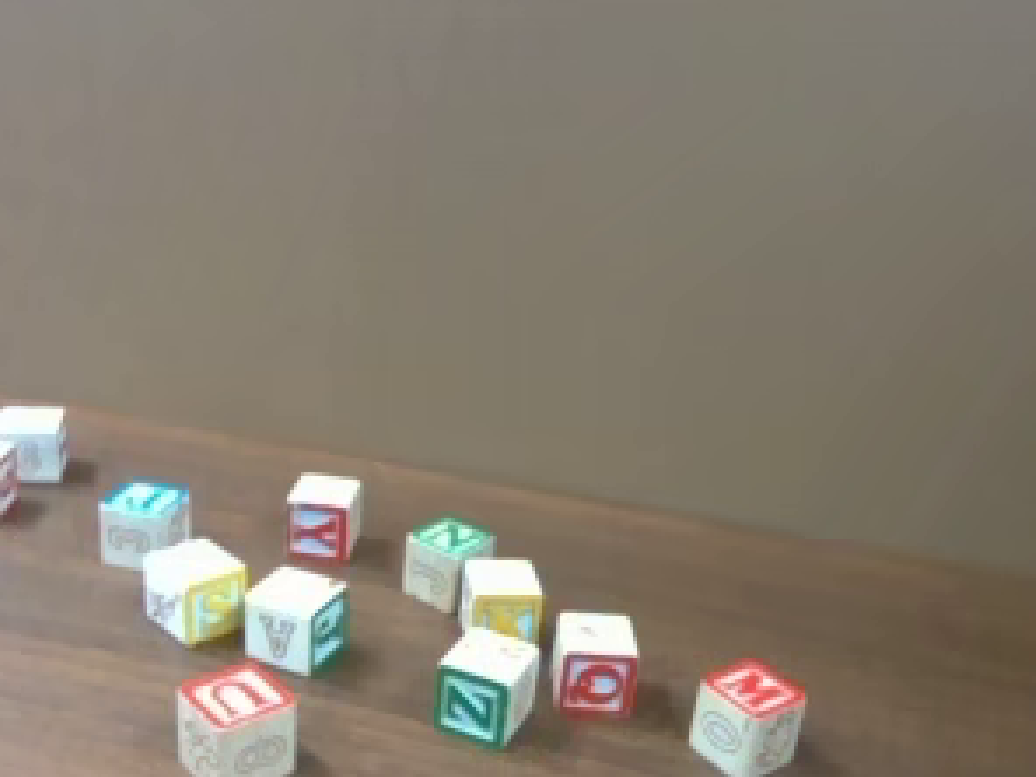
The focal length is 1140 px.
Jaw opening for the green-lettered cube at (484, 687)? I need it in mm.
37 mm
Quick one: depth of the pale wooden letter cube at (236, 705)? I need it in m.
0.382 m
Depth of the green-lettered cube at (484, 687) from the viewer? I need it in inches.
16.6 in
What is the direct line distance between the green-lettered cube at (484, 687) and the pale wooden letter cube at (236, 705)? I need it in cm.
9.0 cm
